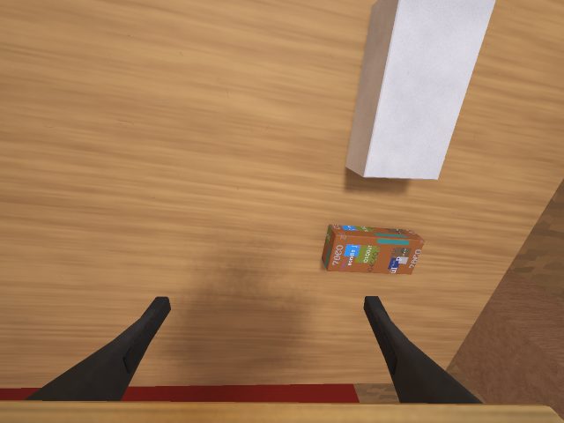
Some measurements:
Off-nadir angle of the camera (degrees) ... 24 degrees
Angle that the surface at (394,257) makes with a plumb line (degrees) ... 90 degrees
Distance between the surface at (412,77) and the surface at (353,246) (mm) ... 134 mm
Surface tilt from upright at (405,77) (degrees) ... 90 degrees
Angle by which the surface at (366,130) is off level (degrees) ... 90 degrees
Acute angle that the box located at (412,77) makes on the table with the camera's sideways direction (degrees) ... 86 degrees
